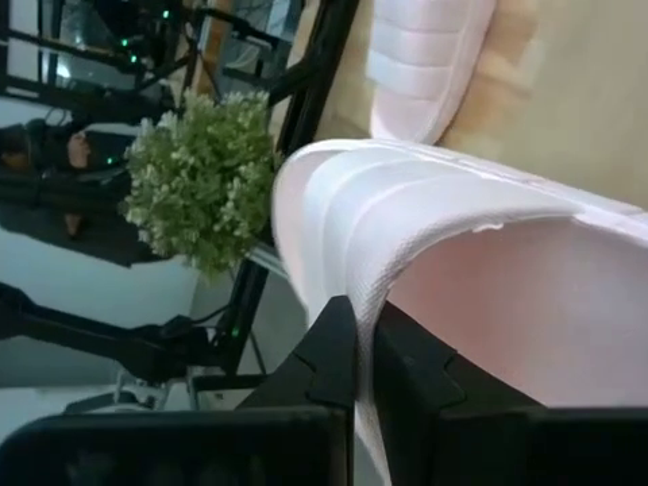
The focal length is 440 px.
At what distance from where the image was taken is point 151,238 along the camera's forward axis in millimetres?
411

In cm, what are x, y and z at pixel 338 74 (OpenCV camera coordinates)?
(1.7, -20.6, 53.4)

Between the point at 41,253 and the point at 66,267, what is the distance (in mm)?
216

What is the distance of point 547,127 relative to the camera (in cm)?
26.6

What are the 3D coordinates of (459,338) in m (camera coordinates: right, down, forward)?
(0.046, 0.032, 0.149)

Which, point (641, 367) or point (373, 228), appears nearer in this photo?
point (373, 228)

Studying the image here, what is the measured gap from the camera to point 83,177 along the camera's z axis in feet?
1.67

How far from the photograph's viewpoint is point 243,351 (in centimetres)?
72.0

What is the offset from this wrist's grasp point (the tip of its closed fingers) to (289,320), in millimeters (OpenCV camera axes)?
(-56, 84, 467)

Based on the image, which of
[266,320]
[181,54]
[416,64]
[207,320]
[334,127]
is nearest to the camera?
[416,64]

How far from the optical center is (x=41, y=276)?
11.441ft

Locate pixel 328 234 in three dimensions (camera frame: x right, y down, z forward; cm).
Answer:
(0.1, -0.3, 13.1)

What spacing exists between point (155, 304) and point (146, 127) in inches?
146.23

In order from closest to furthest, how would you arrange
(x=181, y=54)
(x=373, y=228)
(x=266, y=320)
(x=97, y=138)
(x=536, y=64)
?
(x=373, y=228), (x=536, y=64), (x=266, y=320), (x=181, y=54), (x=97, y=138)

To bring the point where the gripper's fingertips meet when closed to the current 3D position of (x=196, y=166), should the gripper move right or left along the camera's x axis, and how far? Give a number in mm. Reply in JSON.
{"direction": "left", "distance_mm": 125}

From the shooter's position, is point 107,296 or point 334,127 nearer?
point 334,127

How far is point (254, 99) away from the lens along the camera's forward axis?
41.6 cm

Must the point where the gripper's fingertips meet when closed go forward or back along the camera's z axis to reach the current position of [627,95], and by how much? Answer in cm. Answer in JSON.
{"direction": "forward", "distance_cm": 11.3}

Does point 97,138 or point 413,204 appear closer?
point 413,204

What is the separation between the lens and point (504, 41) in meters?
0.31

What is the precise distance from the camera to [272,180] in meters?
0.40

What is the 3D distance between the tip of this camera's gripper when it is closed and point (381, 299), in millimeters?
19

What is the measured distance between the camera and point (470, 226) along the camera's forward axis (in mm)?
96

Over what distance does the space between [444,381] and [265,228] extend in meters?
0.38

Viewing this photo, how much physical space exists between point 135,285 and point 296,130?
3576 millimetres

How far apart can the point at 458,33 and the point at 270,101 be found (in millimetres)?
271

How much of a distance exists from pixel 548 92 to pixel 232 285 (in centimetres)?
56.8
